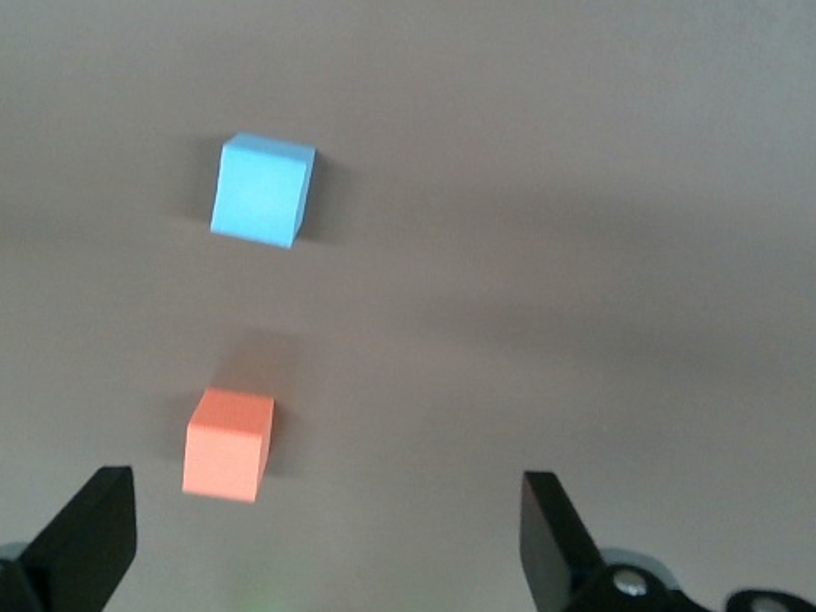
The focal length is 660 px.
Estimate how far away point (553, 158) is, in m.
0.505
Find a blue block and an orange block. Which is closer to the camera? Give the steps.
Blue block: pixel (266, 174), depth ≈ 45.5 cm
Orange block: pixel (228, 430), depth ≈ 52.3 cm
Depths: 45.5 < 52.3
Closer to the camera: blue block
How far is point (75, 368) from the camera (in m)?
0.569
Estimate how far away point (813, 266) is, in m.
0.528
